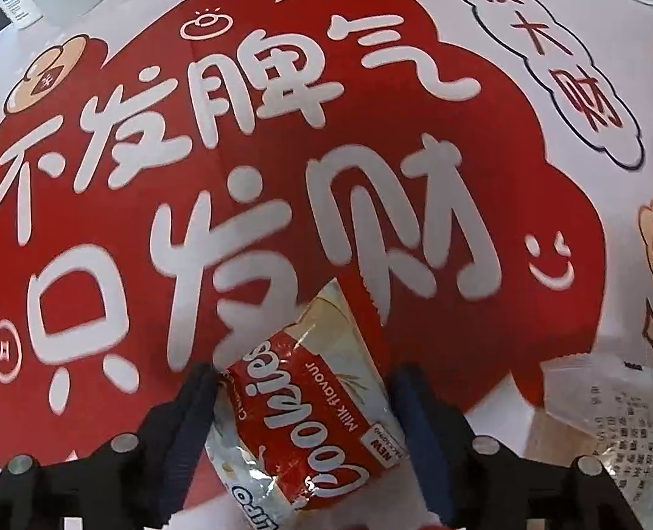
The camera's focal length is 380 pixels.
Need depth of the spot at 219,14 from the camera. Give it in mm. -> 189mm.
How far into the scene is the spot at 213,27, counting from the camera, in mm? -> 185mm.
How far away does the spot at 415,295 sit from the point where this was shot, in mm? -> 136mm.
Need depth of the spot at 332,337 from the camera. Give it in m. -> 0.116m.
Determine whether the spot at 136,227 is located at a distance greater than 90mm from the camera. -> Yes.
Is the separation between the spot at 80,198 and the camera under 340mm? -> Yes.
